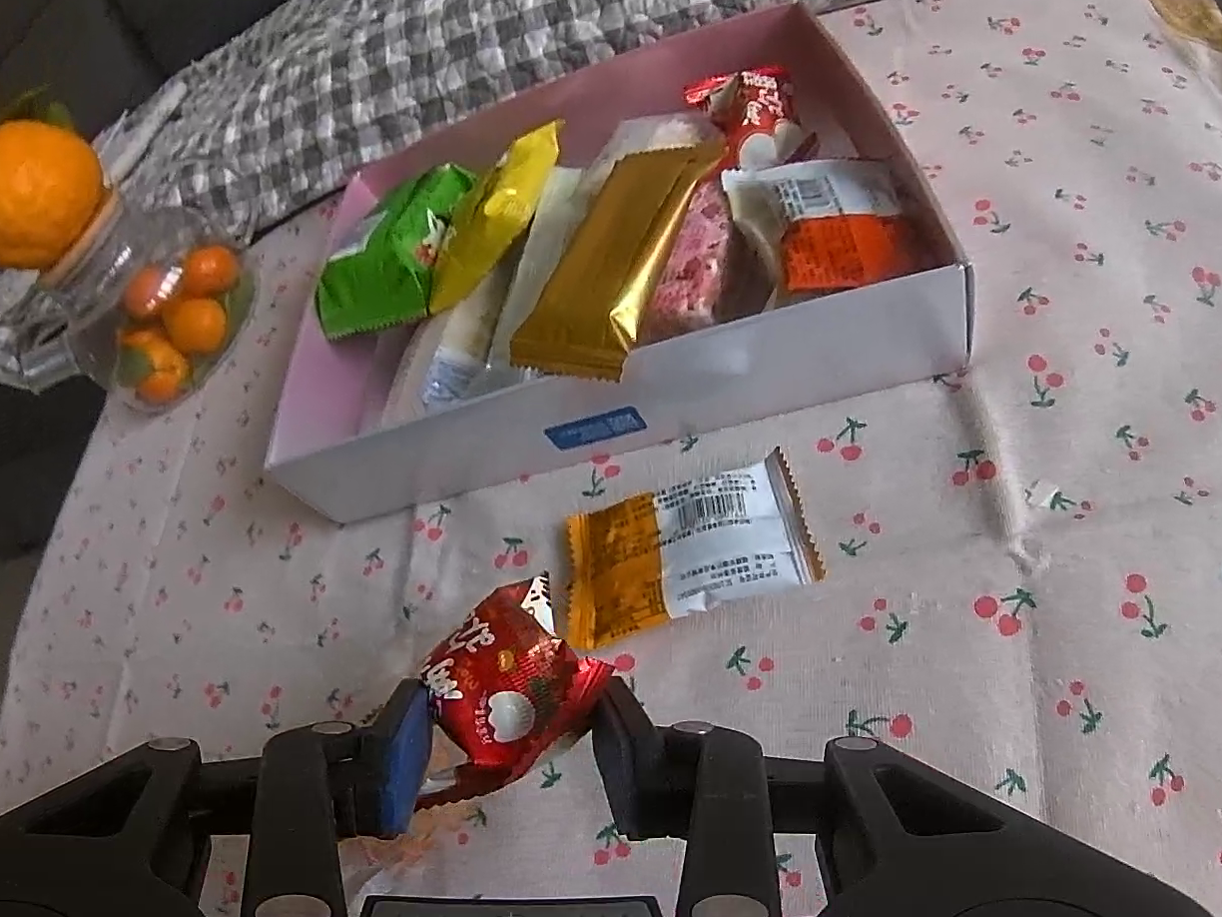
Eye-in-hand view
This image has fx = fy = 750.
Query: If this were one lens of a stereo pair, which would show the larger disparity between left and right images: the orange-and-white packet at (687,548) or the red snack pack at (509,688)?
Result: The red snack pack
Query: Rotating the image by a full turn, which half holds the white box at (909,328), right or left?
Result: Right
